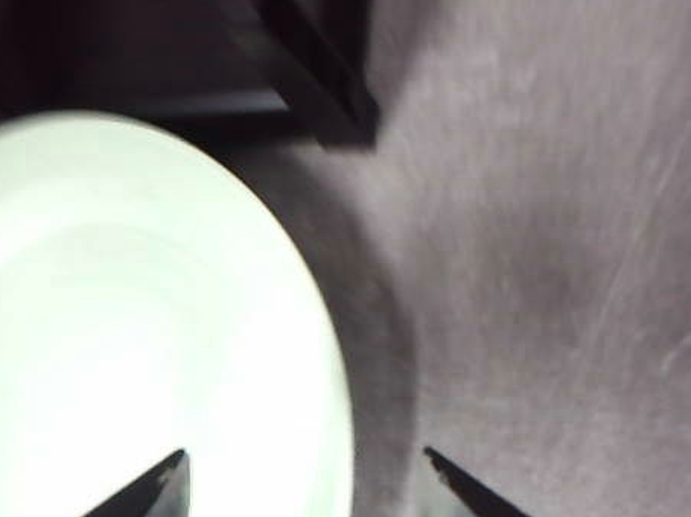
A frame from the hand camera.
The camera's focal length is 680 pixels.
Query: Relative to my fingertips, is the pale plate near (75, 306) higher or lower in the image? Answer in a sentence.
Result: In the image, the pale plate near (75, 306) appears higher than the fingertips.
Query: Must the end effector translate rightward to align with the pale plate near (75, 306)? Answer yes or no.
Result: No
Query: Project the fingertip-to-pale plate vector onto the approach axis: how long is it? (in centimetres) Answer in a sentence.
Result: The gripper's remaining advance to be level with the pale plate is 11.4 centimetres.
